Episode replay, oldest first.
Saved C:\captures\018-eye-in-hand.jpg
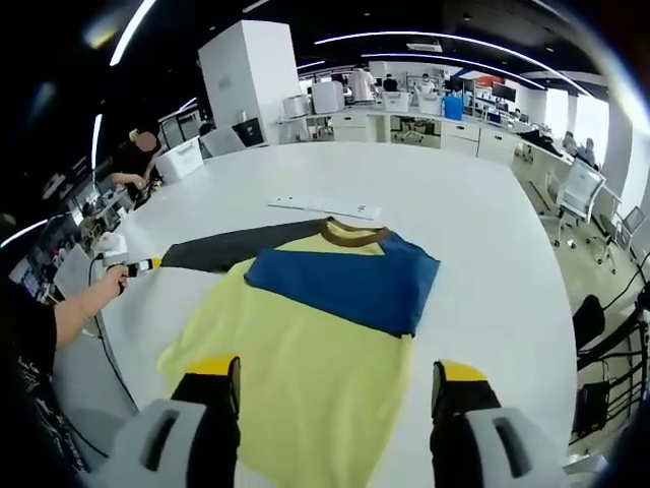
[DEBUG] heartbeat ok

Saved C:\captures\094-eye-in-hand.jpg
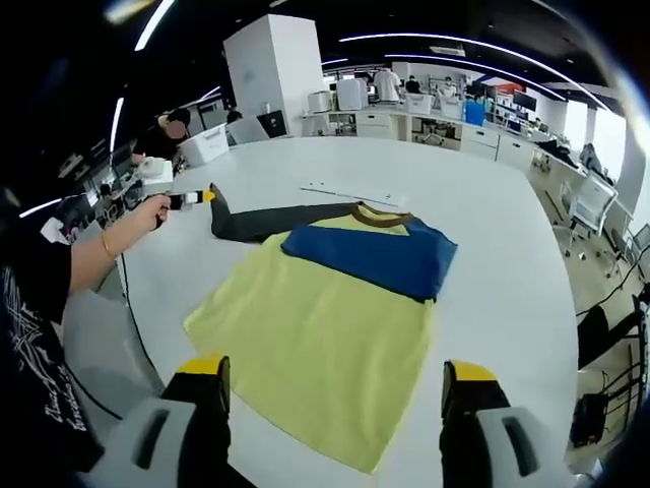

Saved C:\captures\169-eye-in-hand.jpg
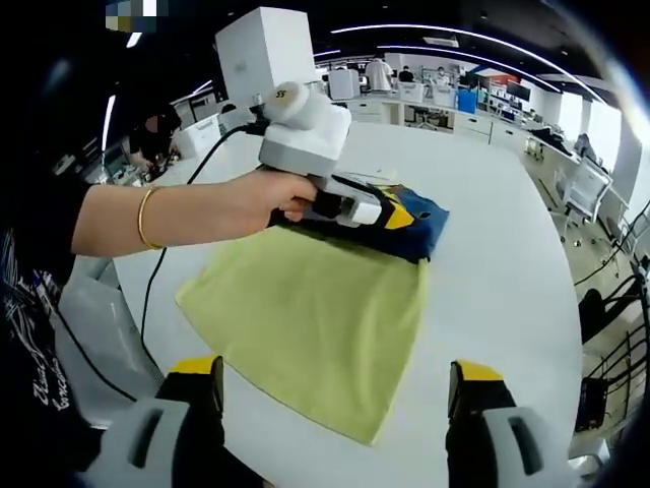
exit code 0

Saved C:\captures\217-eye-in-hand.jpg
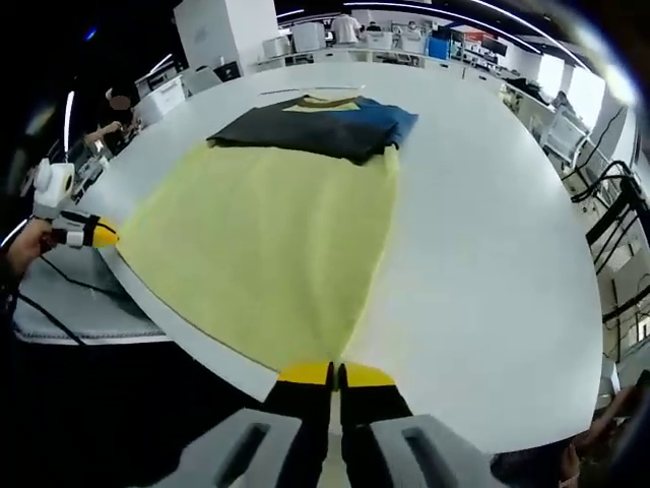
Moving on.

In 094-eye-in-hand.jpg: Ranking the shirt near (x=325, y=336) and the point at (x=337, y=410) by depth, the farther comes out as the shirt near (x=325, y=336).
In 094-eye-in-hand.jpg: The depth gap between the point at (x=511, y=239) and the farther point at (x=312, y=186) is 23.8 cm.
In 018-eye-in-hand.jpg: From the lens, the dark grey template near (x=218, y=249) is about 43.8 cm away.
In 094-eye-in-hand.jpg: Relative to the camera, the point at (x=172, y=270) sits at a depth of 41.3 cm.
